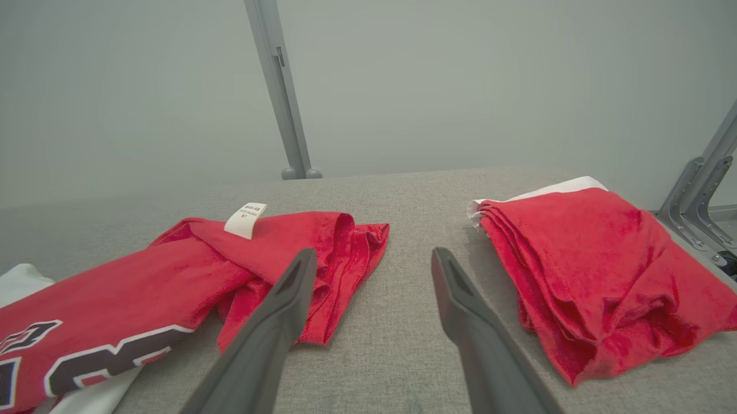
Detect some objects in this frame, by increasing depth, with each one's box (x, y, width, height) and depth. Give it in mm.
- red towel: [0, 212, 389, 202]; 169 mm
- red towel: [478, 189, 259, 197]; 172 mm

